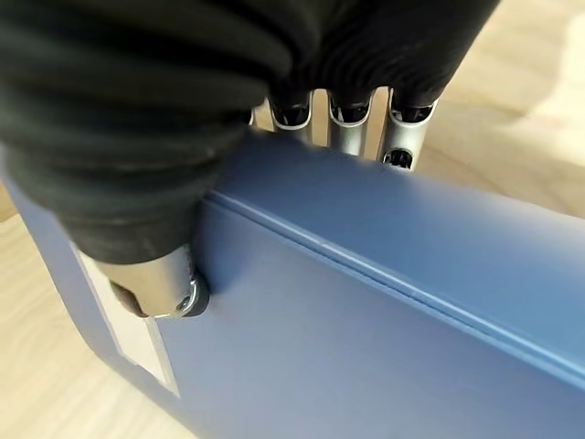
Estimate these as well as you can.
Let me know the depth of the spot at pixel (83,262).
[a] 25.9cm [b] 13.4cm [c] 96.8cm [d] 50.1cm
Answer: [b]
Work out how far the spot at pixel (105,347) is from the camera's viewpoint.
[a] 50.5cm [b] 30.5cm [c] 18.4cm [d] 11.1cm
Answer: [c]
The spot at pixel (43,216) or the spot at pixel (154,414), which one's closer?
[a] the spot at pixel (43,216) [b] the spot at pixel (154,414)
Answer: [a]
